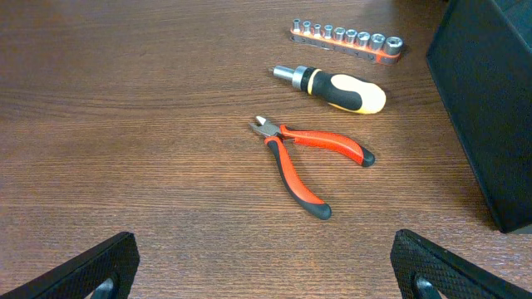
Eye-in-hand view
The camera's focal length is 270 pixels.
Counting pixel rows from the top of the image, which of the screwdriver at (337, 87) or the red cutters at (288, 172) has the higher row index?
the red cutters
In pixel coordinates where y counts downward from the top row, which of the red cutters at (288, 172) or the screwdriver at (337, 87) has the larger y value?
the red cutters
